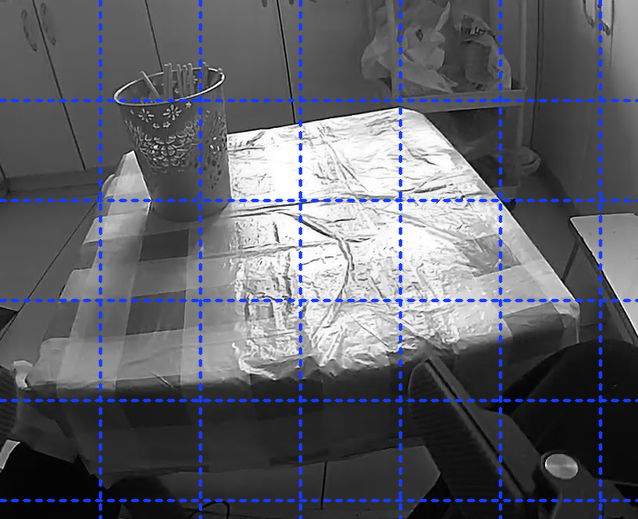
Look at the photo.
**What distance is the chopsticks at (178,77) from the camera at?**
57.1 centimetres.

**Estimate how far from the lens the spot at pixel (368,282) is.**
46.9 centimetres.

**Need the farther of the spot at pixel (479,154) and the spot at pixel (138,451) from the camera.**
The spot at pixel (479,154).

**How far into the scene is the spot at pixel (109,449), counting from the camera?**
39.5 centimetres.

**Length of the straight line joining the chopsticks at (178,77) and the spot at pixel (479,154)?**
89.8 centimetres.

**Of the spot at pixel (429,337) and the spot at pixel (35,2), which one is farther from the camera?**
The spot at pixel (35,2).

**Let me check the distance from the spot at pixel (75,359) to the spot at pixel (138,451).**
10.4 centimetres.

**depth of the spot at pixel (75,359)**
39.1 centimetres.

